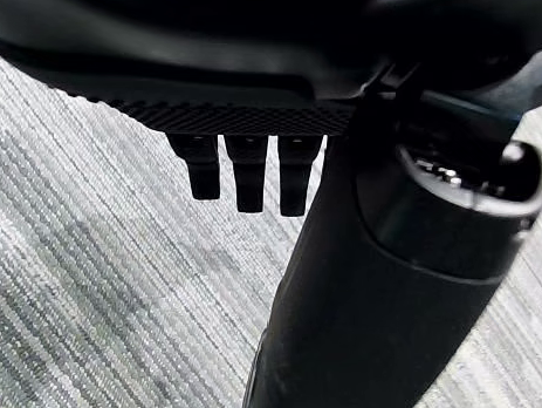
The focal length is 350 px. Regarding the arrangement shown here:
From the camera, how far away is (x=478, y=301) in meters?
0.06

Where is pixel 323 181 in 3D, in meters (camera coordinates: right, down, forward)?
(0.011, -0.005, 0.071)

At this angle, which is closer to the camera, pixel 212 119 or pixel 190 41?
pixel 190 41

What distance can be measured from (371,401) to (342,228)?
0.04m

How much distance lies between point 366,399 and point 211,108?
70 mm

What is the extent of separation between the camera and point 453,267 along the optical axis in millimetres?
57

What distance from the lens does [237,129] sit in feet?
0.28

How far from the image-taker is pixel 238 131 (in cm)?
8.7

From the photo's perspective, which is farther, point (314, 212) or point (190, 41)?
point (314, 212)

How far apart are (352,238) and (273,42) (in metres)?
0.04

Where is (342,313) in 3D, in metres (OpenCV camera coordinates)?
(0.014, 0.021, 0.067)

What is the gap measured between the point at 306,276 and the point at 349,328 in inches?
0.52

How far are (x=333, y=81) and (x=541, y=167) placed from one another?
0.117 ft

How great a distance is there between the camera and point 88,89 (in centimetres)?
6.1

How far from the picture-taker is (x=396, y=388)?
0.245 ft

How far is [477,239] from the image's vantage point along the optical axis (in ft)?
0.18

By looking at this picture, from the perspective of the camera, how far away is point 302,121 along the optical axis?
7.4 centimetres

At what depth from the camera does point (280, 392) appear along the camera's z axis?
0.283ft

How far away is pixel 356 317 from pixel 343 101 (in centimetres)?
3.9

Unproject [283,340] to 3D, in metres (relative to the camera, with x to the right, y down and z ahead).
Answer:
(0.003, 0.030, 0.079)
